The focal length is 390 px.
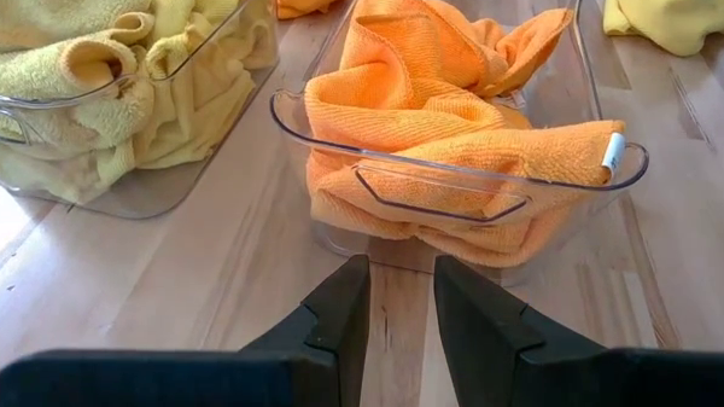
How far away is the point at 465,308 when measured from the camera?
3.08 inches

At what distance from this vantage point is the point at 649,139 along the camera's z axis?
1.071ft

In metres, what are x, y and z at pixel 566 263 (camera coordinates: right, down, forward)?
(0.134, 0.040, 0.252)

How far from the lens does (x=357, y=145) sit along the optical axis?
0.195 metres

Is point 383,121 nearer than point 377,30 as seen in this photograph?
Yes

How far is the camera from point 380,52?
227 millimetres

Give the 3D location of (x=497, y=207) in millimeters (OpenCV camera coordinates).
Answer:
(56, 1, 158)

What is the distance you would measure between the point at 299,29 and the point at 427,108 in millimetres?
289

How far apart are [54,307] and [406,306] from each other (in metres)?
0.211

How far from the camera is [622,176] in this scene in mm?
144

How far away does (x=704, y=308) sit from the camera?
0.760 ft

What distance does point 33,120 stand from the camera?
22.6 centimetres

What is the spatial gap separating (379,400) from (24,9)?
313 millimetres

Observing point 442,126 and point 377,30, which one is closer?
point 442,126

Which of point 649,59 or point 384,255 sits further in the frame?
point 649,59

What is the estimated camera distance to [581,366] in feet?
0.142

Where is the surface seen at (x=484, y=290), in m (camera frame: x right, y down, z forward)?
(0.025, 0.018, 0.080)

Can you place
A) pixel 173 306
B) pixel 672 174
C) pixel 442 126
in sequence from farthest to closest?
pixel 672 174, pixel 173 306, pixel 442 126

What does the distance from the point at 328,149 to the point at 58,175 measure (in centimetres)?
22.2

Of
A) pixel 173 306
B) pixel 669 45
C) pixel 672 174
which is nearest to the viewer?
pixel 173 306

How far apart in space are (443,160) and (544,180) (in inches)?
1.51

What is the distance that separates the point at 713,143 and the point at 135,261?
46.2cm

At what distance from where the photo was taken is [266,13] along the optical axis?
1.124 feet
